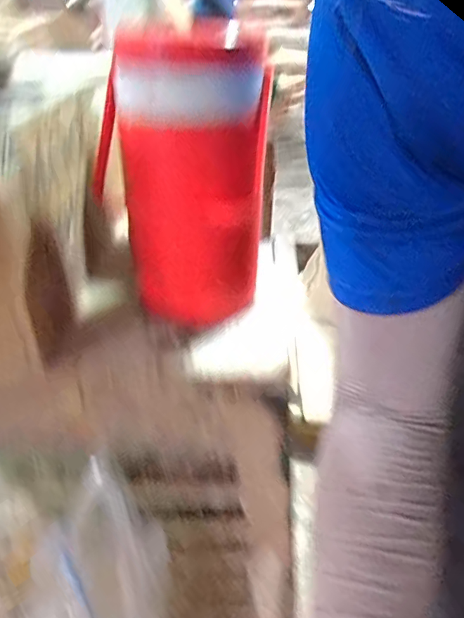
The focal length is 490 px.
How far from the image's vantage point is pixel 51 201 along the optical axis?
36.0 centimetres

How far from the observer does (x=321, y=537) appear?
0.936 feet

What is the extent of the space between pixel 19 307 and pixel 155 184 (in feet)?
0.390

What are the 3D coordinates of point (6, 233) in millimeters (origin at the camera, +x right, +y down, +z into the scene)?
(-137, -46, 299)

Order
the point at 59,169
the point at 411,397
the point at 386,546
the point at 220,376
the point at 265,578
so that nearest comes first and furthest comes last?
the point at 386,546 → the point at 411,397 → the point at 220,376 → the point at 59,169 → the point at 265,578

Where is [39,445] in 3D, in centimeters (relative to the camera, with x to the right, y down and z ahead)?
(-14.8, 10.5, 37.8)

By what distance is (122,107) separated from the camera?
0.329 meters

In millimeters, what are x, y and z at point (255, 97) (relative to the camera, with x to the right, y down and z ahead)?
(16, -140, 324)

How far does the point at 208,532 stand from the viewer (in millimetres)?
425

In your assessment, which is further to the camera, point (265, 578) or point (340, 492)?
point (265, 578)

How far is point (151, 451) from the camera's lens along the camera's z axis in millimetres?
369

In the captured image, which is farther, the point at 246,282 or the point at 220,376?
the point at 246,282

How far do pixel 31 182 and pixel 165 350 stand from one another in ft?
0.480

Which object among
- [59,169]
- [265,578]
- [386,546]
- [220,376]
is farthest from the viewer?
[265,578]

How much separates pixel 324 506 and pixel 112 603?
0.616 feet

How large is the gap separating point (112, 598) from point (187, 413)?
0.491 feet

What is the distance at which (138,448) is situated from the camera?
1.197 ft

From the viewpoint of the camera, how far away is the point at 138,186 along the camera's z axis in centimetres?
33.4

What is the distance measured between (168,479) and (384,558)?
177mm

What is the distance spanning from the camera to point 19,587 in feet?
1.605

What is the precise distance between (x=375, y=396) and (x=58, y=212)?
26.6cm

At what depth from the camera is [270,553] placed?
43.2 centimetres

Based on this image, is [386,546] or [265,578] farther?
[265,578]
